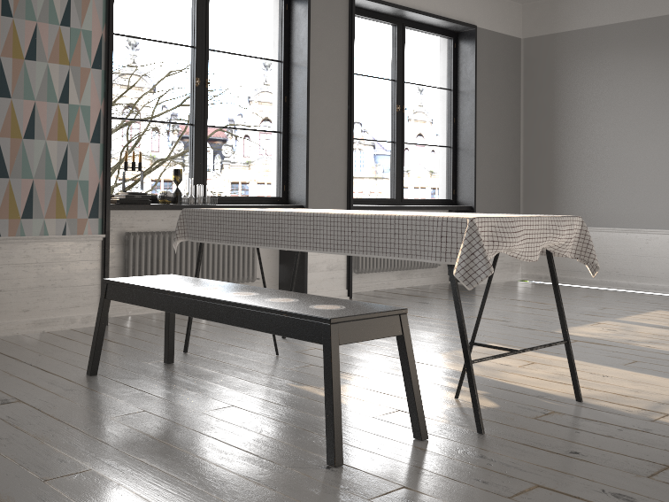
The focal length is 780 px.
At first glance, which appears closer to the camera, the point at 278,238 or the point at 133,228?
the point at 278,238

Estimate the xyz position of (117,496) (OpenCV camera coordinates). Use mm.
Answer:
(-613, 688, 2251)

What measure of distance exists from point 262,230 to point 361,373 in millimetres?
853

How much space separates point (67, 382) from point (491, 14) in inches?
242

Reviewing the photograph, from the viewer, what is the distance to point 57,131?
4829mm

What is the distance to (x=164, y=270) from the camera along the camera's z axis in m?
5.70

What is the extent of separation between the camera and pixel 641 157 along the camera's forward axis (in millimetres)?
7651

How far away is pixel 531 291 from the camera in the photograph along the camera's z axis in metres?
7.51

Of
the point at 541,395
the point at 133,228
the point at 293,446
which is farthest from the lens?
the point at 133,228

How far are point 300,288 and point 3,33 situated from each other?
300 centimetres

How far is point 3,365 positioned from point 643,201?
6.05m

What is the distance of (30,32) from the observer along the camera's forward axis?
466 cm

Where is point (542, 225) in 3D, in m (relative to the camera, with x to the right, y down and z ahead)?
(0.84, -0.11, 3.20)

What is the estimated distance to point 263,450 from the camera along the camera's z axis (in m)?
2.69

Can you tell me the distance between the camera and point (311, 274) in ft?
21.1

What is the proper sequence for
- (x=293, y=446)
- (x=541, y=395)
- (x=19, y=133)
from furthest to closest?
(x=19, y=133) > (x=541, y=395) > (x=293, y=446)

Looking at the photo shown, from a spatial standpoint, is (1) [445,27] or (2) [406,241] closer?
(2) [406,241]

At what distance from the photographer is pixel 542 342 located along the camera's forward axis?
4.86 meters

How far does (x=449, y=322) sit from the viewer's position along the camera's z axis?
218 inches

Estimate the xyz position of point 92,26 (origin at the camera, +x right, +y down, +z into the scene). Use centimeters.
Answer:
(-158, -146, 494)

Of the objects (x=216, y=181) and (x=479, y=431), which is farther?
(x=216, y=181)

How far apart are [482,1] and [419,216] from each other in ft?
18.4

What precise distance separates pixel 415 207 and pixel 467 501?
518 centimetres
